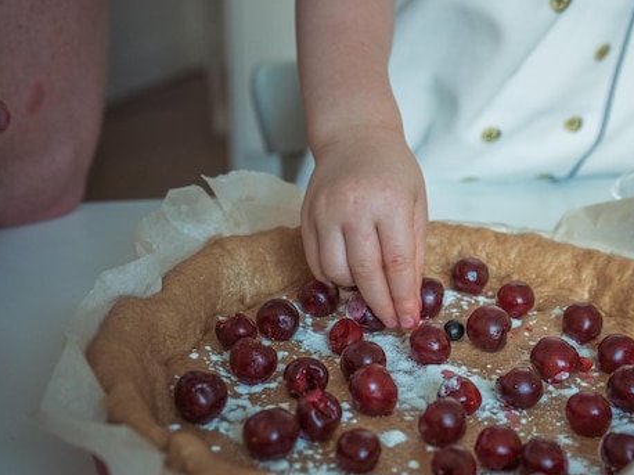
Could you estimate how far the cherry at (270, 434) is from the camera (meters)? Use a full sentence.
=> The range from the camera to the cherry at (270, 434) is 0.490m.
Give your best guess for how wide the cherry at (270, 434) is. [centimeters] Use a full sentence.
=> From the image, the width of the cherry at (270, 434) is estimated at 2.0cm.
